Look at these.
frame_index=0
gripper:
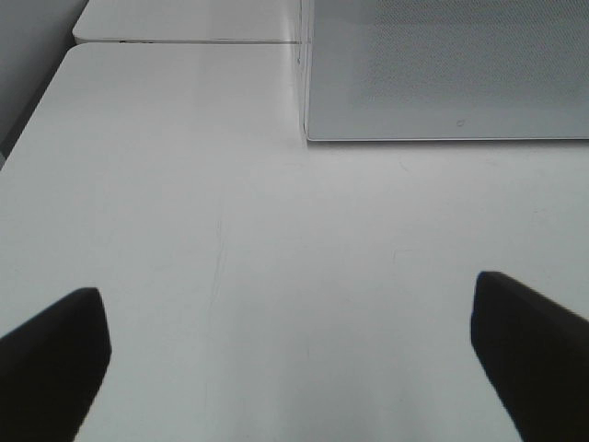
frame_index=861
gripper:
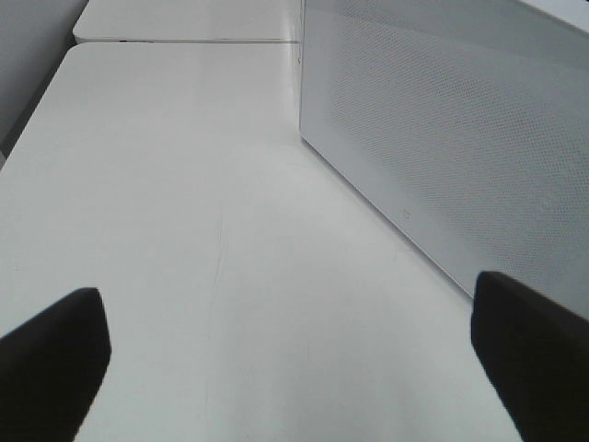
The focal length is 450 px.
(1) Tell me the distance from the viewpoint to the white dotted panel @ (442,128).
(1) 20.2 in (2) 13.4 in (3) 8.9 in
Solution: 2
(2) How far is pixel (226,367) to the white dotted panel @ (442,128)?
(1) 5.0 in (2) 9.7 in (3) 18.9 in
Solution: 2
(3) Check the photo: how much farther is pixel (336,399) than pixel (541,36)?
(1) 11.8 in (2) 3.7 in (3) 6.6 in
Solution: 2
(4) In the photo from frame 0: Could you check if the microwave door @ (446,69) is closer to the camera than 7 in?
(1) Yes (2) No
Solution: 2
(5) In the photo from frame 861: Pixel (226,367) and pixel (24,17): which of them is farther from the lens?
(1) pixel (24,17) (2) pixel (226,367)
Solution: 1
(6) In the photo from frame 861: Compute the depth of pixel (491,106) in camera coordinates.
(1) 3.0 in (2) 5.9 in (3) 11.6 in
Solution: 3
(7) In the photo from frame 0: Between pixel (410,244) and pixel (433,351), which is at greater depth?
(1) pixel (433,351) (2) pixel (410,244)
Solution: 2
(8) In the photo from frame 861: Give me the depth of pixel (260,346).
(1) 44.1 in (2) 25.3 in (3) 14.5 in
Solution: 3
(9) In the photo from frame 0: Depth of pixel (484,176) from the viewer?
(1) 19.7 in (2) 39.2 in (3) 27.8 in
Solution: 1
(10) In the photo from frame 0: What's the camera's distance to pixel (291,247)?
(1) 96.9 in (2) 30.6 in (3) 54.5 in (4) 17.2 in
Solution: 4
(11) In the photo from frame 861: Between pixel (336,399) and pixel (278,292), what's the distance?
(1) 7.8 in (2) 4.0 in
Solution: 2
